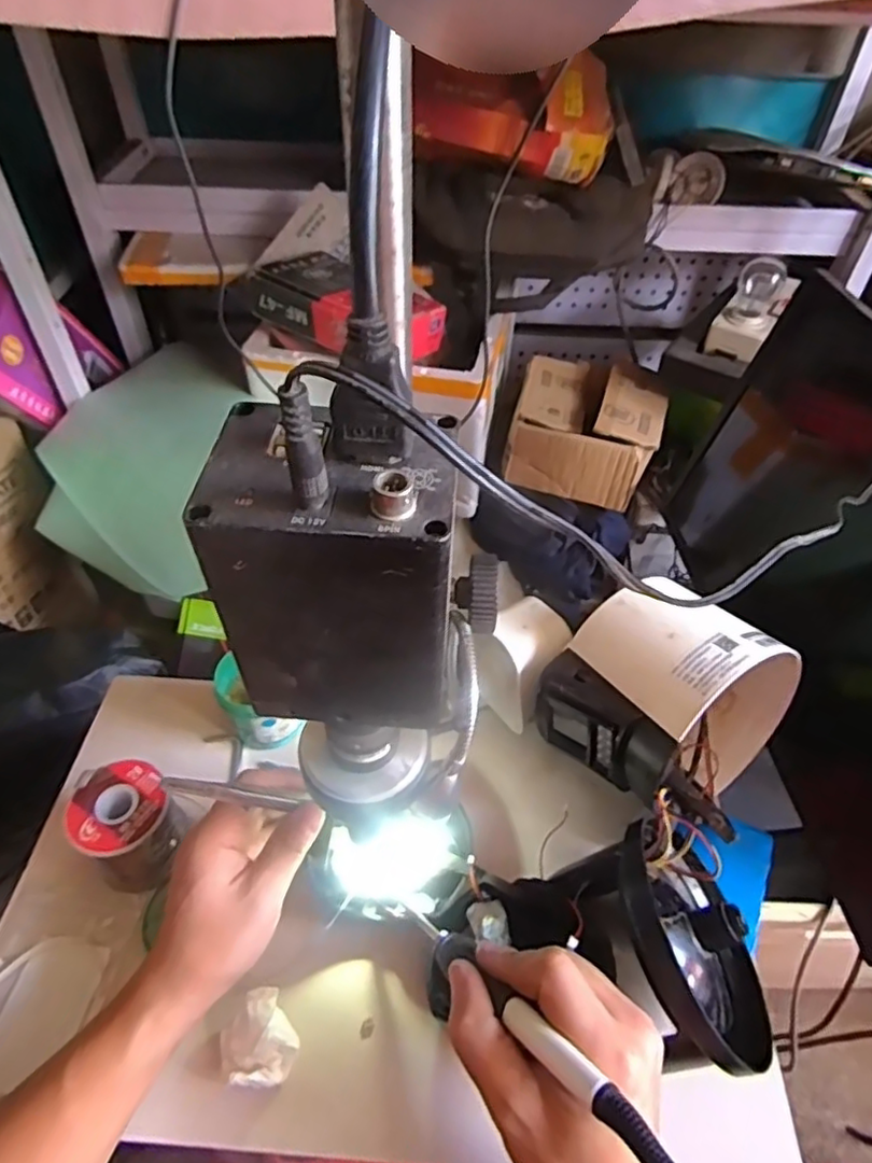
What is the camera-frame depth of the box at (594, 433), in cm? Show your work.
Edge pixels: (514, 409), (659, 447)
Physical size parallel to the image plane: about 22.7 cm
Apparent size = sqrt((659 - 514)^2 + (447 - 409)^2) = 150 px
Focal length: about 660 px
Distance from the camera = focal length * physical size / apparent size = 660 * 22.7 / 150 = 99.9 cm
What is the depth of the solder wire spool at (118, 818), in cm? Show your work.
Edge pixels: (80, 778), (170, 867)
Physical size parallel to the image plane: about 8.6 cm
Apparent size = sqrt((170 - 80)^2 + (867 - 778)^2) = 127 px
Distance from the camera = focal length * physical size / apparent size = 660 * 8.6 / 127 = 44.7 cm
